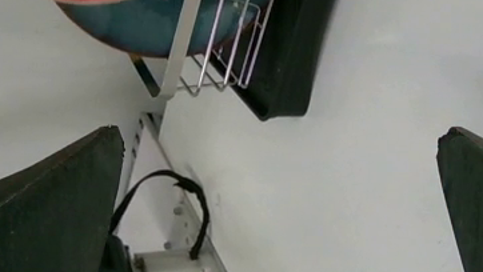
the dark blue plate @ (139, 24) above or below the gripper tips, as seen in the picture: above
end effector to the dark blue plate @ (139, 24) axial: 9.2 inches
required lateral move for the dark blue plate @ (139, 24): left
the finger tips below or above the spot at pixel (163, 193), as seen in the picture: above
